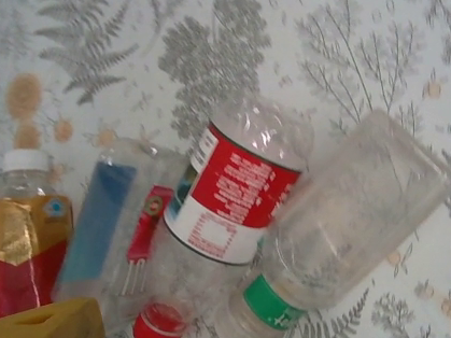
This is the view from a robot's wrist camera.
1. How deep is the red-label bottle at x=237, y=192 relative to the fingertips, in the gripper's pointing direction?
129 millimetres more.
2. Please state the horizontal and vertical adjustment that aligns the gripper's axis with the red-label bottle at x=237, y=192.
Go 21 millimetres to the left and 42 millimetres down.
